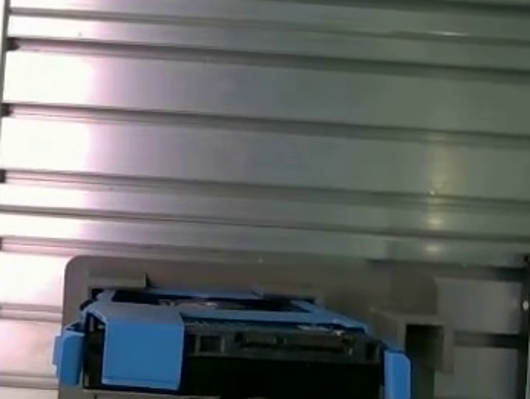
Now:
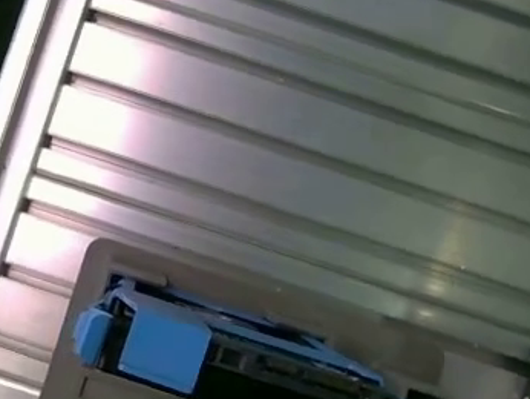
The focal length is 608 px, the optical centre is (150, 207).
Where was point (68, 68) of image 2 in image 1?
[2, 100]
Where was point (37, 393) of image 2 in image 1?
out of view
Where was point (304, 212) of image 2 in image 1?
[266, 180]
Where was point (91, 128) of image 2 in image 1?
[40, 152]
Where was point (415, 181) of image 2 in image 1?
[366, 123]
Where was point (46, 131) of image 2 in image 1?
out of view
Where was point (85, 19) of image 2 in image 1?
[6, 48]
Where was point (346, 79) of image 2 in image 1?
[274, 41]
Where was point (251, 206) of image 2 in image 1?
[214, 187]
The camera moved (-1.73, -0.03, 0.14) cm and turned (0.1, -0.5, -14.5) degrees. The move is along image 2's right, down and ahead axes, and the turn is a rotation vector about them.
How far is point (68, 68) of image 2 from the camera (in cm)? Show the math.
In image 1: (2, 100)
Lens distortion: small
Without the rotation = (2, 100) rotated by (-0.1, 0.5, 14.5) degrees = (39, 68)
Disparity in x = 39 − 68 = -29 px
Pixels from centre = 39 − 150 = -111 px
Depth = (focal length × move right − pixels from centre × move ahead) / disparity = (608 × (-1.73) − (-111) × 0.14) / (-29) = (-1051.84 − (-15.54)) / (-29) = -1036.3 / (-29) = 35.7 cm
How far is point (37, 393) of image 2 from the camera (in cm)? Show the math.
In image 1: out of view, so can't triangulate
Estimated depth ≈ 35.2 cm
